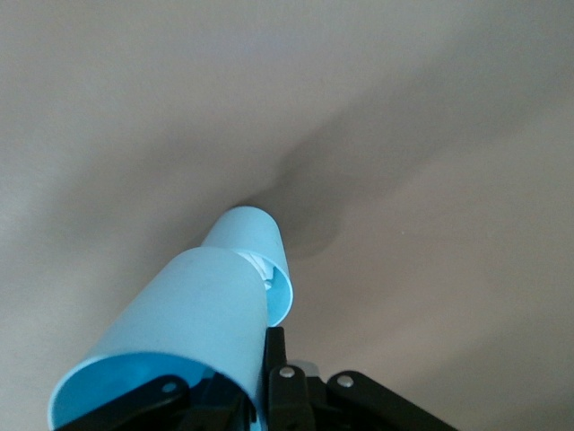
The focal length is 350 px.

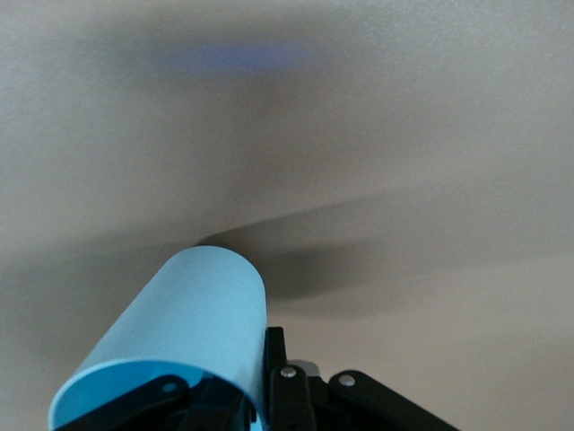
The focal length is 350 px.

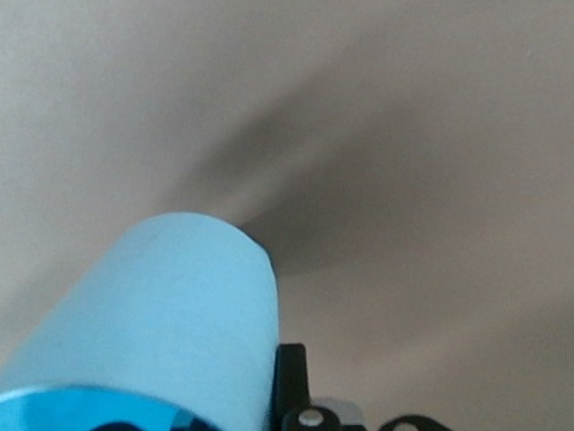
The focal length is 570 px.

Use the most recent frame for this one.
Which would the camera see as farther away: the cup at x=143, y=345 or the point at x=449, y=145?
point at x=449, y=145
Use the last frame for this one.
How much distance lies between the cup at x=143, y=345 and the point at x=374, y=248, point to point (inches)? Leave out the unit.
14
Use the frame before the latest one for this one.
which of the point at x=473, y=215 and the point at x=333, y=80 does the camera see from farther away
point at x=473, y=215
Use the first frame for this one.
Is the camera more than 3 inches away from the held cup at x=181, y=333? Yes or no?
Yes.
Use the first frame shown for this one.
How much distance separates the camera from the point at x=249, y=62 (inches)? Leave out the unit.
9
